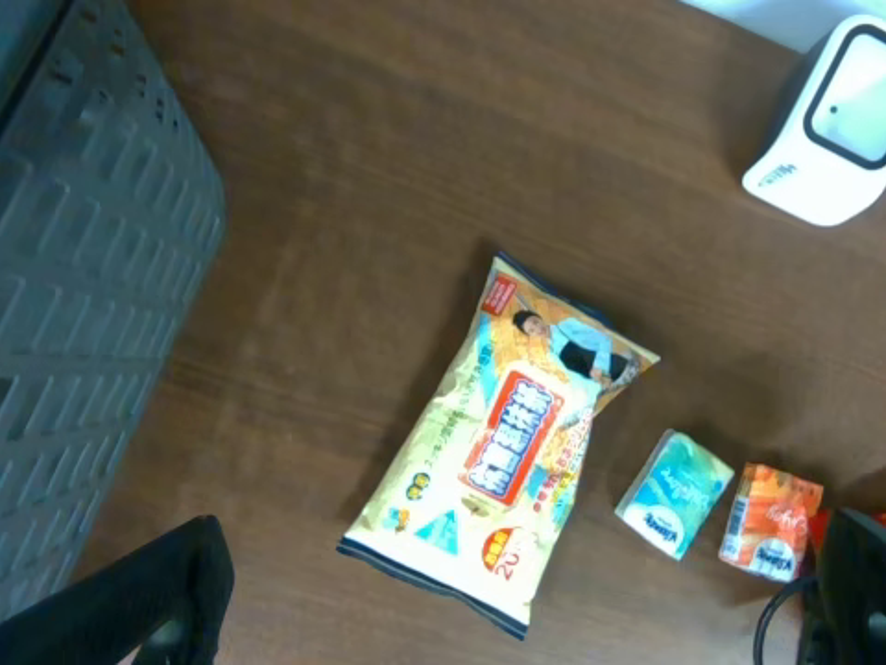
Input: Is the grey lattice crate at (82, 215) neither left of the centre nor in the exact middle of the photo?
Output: no
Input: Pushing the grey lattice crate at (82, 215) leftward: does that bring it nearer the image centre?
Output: no
